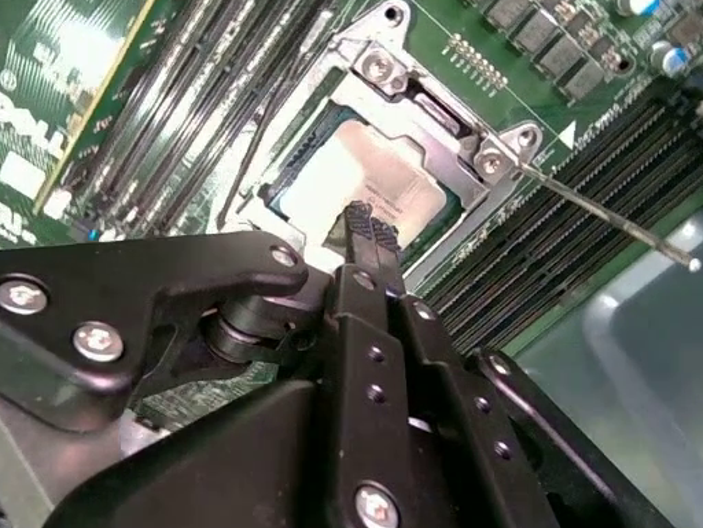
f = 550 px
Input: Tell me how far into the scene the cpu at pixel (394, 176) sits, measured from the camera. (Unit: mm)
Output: 173
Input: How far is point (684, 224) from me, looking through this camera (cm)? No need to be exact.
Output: 19
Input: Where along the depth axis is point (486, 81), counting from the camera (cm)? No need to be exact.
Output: 17
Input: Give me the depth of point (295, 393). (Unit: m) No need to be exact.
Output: 0.08
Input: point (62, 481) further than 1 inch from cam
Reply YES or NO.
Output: YES
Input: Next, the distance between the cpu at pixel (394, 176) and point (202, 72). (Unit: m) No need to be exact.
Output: 0.07
